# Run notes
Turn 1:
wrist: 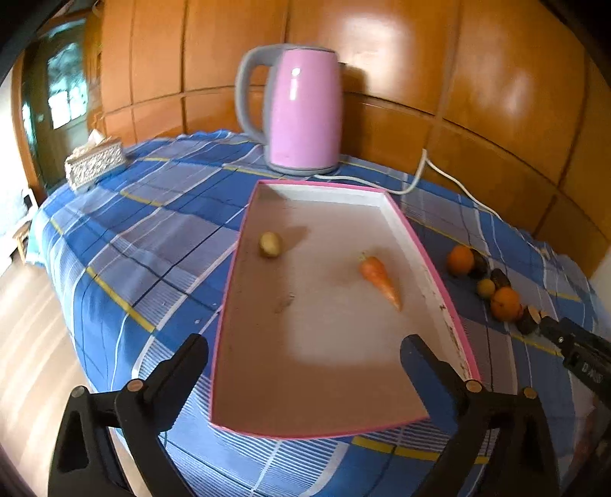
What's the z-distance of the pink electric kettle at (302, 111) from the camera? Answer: 0.316 m.
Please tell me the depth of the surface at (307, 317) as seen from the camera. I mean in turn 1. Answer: 0.189 m.
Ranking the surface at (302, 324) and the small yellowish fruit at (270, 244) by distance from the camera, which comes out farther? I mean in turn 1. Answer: The small yellowish fruit at (270, 244).
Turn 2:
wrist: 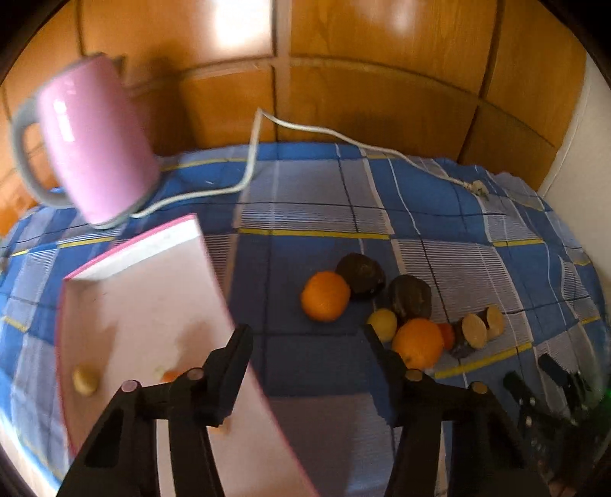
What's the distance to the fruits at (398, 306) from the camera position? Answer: 0.173 m.
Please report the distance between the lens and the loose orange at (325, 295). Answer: 0.166 m.
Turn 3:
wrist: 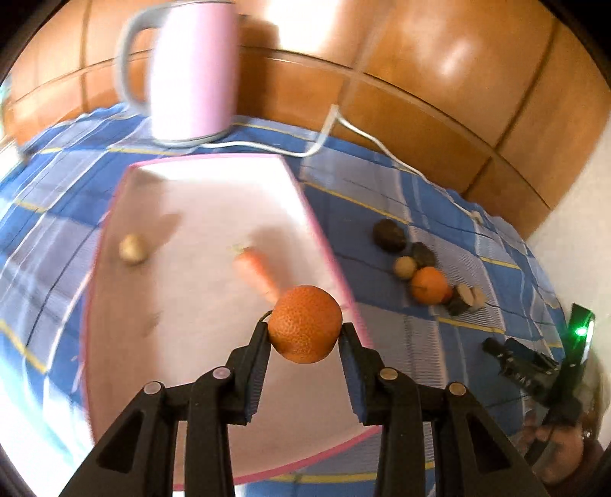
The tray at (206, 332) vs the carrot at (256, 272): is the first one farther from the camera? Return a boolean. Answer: False
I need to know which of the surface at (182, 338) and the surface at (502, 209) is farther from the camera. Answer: The surface at (502, 209).
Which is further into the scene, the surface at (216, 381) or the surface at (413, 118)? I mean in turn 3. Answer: The surface at (413, 118).
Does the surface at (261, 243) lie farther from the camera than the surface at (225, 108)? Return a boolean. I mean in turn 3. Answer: False
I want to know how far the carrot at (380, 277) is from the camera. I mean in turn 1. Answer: 0.210 m.
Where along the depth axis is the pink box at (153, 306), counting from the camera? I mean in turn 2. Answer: 0.179 m.
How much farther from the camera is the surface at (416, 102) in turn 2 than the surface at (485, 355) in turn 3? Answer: 0.093 m.
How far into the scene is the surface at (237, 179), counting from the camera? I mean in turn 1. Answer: 0.375 m.
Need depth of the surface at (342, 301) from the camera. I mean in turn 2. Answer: 0.170 m.
